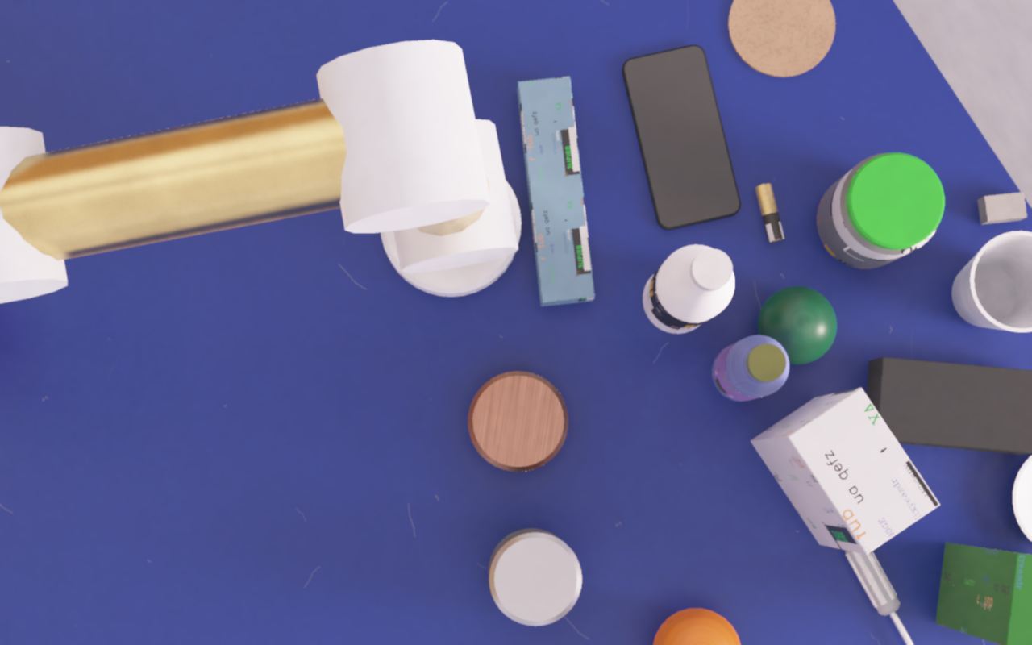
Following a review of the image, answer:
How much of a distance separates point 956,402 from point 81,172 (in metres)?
0.76

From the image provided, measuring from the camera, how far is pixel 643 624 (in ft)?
4.97

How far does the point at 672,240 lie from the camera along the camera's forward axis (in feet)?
5.07

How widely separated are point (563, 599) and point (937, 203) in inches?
17.21

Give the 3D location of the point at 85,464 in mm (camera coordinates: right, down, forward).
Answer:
(-369, 122, 1516)

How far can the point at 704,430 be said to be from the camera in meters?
1.53

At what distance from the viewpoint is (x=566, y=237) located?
1.50 metres

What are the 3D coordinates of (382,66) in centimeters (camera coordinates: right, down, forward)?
(-8.0, -15.3, 106.1)

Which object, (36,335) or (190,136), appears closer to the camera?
(190,136)

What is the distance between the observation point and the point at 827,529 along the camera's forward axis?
56.53 inches

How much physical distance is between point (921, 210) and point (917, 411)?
0.17 m

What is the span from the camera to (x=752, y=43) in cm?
155.6

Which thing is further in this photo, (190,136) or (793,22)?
(793,22)

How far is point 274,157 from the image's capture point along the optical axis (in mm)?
1082

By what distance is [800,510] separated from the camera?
1.51 m

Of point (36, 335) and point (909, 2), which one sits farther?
point (909, 2)

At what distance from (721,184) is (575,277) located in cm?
15.7
